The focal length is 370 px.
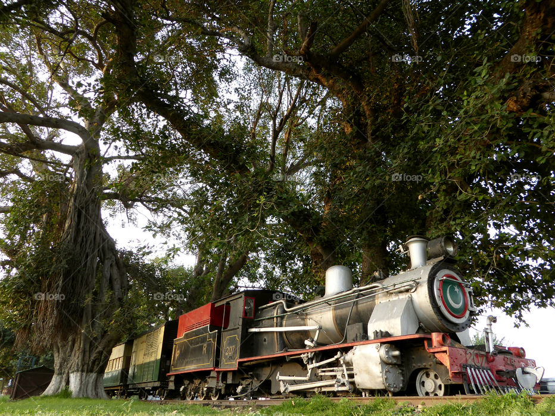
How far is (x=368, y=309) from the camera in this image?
7154 millimetres

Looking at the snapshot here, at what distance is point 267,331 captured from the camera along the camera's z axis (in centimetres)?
917

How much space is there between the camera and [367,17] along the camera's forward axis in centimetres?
966

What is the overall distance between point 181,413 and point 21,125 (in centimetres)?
1157

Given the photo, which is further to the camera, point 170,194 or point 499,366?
point 170,194

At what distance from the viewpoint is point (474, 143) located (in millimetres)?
7368

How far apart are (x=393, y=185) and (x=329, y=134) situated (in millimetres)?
3263

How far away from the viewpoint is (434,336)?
5480mm

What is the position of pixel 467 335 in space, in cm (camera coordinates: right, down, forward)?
(344, 231, 677)

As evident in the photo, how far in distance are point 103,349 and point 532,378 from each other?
14094mm

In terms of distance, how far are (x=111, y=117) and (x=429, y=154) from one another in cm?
1177

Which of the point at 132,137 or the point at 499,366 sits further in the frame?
the point at 132,137

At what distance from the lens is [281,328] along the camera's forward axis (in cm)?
862

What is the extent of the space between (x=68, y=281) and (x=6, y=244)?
9.93 ft

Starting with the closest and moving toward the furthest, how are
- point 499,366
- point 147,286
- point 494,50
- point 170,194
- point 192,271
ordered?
point 499,366
point 494,50
point 170,194
point 147,286
point 192,271

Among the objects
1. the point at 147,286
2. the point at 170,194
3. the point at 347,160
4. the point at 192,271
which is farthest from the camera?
the point at 192,271

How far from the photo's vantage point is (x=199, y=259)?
20720 mm

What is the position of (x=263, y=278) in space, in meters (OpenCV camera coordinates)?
(-0.77, 3.89, 20.45)

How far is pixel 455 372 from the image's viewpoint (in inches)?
208

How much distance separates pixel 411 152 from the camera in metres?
9.01

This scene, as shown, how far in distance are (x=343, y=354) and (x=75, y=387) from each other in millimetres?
11643

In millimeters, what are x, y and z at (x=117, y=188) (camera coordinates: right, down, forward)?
(-4691, -556, 10876)
